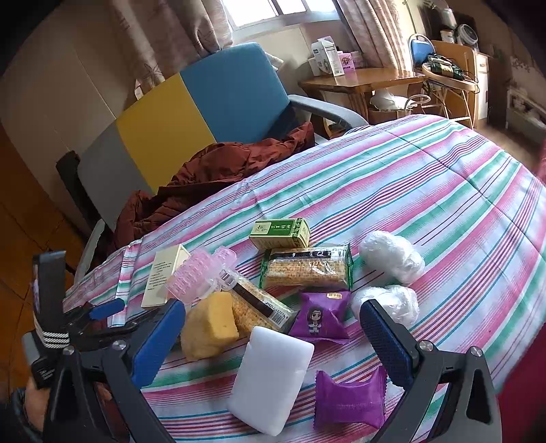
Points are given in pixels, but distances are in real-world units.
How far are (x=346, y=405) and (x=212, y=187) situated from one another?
488mm

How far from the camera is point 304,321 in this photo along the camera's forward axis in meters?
0.180

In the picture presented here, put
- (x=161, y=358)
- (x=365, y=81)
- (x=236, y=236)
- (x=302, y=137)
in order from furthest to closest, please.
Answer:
(x=365, y=81) → (x=302, y=137) → (x=236, y=236) → (x=161, y=358)

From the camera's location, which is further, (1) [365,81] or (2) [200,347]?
(1) [365,81]

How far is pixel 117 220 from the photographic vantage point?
1.874 ft

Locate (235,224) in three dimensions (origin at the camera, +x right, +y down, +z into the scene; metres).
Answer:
(-0.062, -0.023, 0.349)

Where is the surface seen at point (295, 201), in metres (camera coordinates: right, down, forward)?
(0.037, -0.060, 0.334)

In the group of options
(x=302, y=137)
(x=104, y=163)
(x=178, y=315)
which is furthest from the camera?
(x=104, y=163)

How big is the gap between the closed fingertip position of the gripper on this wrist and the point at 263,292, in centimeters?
10.6

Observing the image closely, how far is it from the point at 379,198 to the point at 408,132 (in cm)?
25.2

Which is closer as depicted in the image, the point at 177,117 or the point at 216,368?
the point at 216,368

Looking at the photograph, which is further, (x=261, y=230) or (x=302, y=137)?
(x=302, y=137)

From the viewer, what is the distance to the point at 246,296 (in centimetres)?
23.0

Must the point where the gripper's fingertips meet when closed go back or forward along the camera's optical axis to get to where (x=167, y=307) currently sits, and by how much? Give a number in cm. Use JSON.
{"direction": "back", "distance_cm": 3.1}

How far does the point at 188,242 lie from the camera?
36.6cm

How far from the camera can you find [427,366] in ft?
0.160

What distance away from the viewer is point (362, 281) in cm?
21.1

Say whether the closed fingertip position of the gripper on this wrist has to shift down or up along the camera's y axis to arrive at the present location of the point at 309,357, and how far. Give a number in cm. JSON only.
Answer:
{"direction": "down", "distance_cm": 5.9}

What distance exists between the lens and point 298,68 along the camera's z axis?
3.105 feet

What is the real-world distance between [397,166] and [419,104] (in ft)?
2.810

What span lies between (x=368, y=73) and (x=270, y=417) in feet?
4.232

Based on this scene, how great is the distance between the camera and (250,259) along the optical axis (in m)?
0.292

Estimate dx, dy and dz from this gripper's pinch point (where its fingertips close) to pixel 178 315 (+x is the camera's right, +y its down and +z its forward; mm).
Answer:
(-53, 6, -25)

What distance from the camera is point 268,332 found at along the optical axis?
6.72 inches

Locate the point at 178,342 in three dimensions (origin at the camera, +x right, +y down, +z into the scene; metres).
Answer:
(-0.124, 0.140, 0.236)

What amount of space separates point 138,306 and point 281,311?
0.884 feet

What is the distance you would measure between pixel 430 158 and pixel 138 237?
75.3cm
